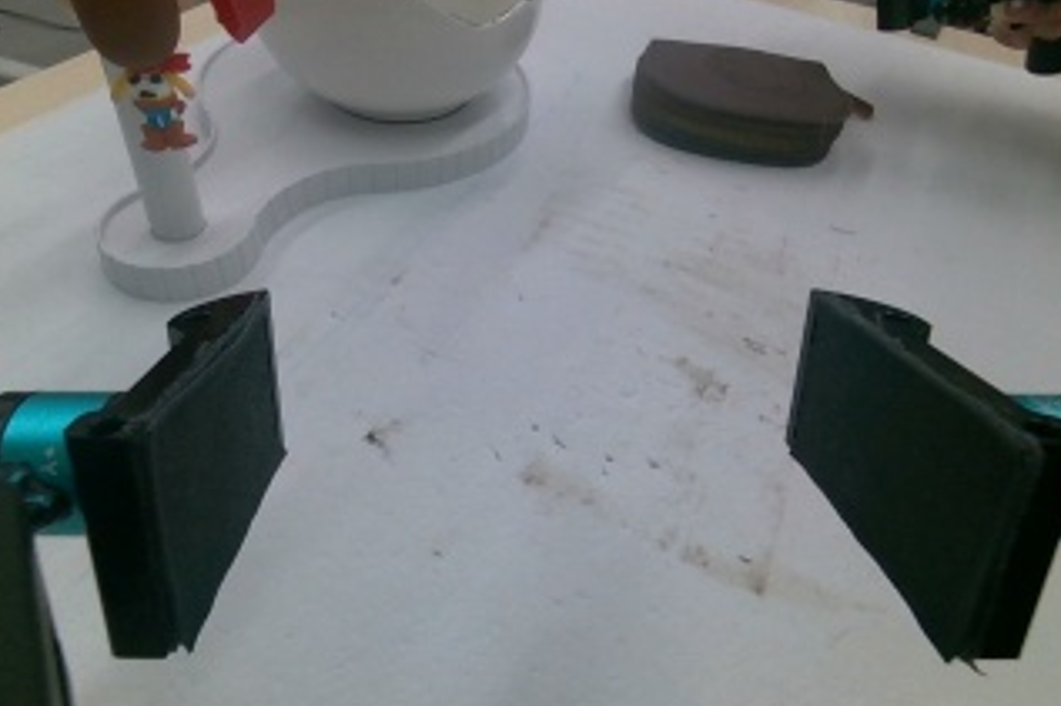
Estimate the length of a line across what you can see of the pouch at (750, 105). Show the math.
Actual size ≈ 10.3 cm
Opposite edges: (635, 87), (843, 121)
Apparent size = √((843 − 635)² + (121 − 87)²) = 211 px
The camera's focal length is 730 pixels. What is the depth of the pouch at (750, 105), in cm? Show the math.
Distance from the camera = focal length × actual size ÷ apparent size = 730 × 10.3 ÷ 211 = 35.6 cm
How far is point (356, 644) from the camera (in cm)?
18.1
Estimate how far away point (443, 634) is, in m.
0.184
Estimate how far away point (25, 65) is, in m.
1.575
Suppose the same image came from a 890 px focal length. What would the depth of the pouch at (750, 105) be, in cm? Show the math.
Distance from the camera = focal length × actual size ÷ apparent size = 890 × 10.3 ÷ 211 = 43.4 cm
